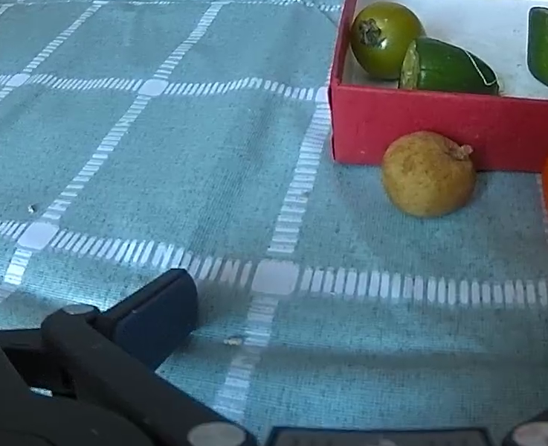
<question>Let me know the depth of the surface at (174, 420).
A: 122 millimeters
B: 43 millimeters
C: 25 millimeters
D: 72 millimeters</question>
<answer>D</answer>
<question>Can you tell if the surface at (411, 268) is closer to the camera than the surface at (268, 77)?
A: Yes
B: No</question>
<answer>A</answer>
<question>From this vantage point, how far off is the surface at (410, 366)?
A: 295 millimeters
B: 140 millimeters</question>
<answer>B</answer>
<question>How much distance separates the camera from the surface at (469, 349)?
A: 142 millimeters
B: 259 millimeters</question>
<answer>A</answer>
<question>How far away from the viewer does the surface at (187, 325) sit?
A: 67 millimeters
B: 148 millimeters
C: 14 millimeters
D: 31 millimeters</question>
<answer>B</answer>
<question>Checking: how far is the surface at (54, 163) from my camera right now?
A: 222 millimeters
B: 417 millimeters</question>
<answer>A</answer>
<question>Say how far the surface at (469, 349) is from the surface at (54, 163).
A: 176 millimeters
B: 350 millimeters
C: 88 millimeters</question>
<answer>A</answer>
